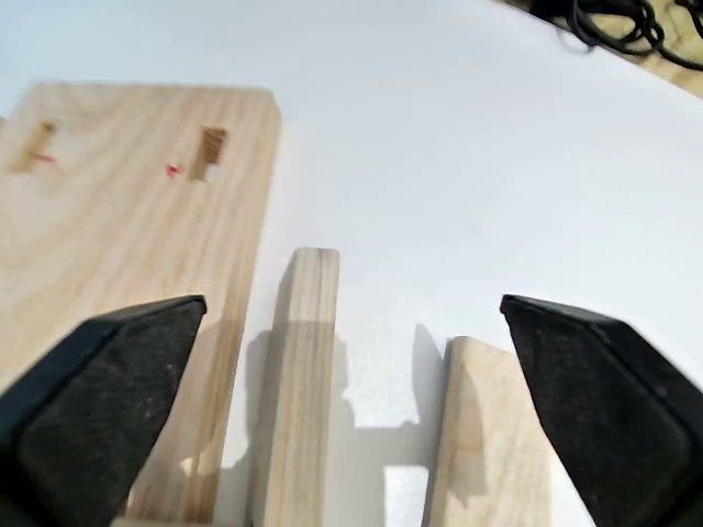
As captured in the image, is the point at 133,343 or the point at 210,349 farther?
the point at 210,349

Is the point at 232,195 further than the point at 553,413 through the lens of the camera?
Yes

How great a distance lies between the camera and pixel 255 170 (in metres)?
0.16

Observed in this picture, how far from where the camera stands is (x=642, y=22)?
25.4cm

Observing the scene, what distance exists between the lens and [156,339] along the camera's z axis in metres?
0.08

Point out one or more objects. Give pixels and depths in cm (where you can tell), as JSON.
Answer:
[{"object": "pale rectangular slotted seat board", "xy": [122, 276], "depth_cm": 13.4}, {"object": "narrow pale wooden bar", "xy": [299, 384]}]

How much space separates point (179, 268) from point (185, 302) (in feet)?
0.17

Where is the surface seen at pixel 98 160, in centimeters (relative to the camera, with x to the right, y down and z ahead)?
(-12.1, -5.9, 15.9)

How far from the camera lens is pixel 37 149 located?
16.2 cm

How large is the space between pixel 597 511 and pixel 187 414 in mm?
118

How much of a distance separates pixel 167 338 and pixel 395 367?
0.10 m

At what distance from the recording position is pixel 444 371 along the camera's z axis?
150 millimetres

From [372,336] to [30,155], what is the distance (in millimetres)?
188

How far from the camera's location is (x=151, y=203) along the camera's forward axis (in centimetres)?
14.9

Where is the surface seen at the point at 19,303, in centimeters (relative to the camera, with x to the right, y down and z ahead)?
(-12.9, 0.8, 12.8)

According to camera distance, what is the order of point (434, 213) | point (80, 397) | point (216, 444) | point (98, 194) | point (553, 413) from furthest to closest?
point (434, 213), point (98, 194), point (216, 444), point (553, 413), point (80, 397)

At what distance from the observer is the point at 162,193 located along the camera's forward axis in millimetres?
152

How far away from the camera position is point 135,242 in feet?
0.46
